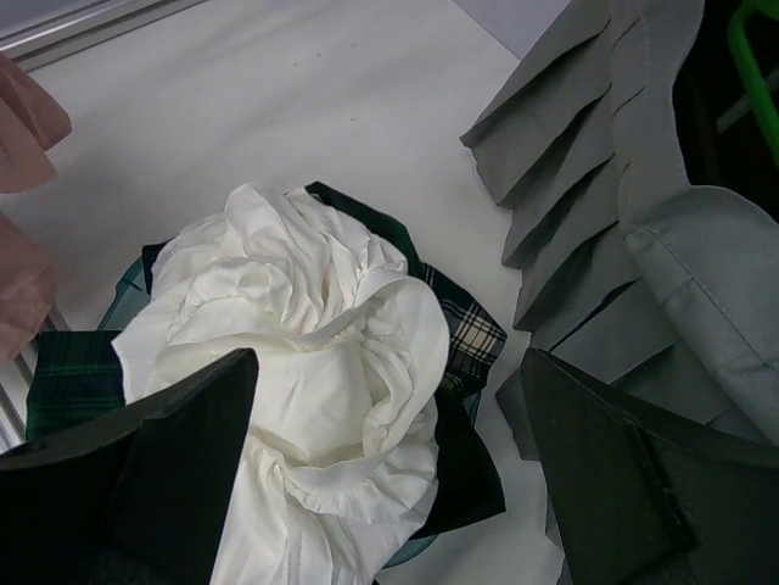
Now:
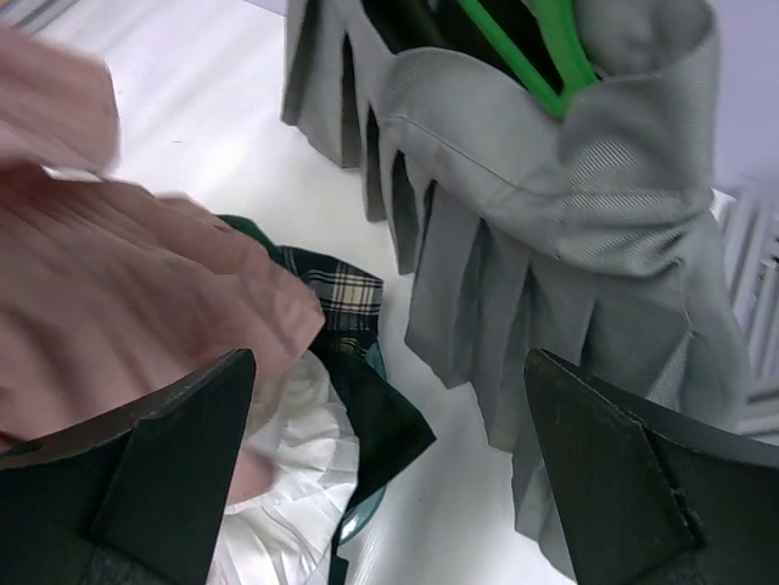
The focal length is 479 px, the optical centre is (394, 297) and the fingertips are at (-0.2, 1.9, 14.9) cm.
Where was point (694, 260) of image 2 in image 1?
out of view
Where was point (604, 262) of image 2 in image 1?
out of view
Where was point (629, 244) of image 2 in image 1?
out of view
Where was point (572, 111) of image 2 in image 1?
out of view
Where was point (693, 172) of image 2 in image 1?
out of view
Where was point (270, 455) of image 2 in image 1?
[367, 473]
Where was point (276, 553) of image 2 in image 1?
[338, 565]
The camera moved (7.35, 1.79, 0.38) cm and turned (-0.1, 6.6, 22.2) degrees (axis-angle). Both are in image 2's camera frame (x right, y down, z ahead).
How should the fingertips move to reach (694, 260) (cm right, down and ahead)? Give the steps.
In image 1: out of view, so can't triangulate
Depth by eye ~ 15.7 cm
Right of the camera ~ 10.0 cm
Down from the camera ~ -1.2 cm
From the fingertips = (right, down, depth) - fingertips = (10.0, -1.2, 15.7) - (-0.2, 1.9, 14.9) = (10.2, -3.1, 0.8) cm
Between the fingers? no
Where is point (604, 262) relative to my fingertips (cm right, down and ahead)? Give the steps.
In image 1: out of view, so can't triangulate
Depth by eye ~ 17.2 cm
Right of the camera = (x - centre x) * depth / focal length = (604 - 394) * 17.2 / 479 = 7.5 cm
Down from the camera = (y - centre y) * depth / focal length = (262 - 297) * 17.2 / 479 = -1.3 cm
From the fingertips = (right, down, depth) - fingertips = (7.5, -1.3, 17.2) - (-0.2, 1.9, 14.9) = (7.7, -3.2, 2.3) cm
Between the fingers? no
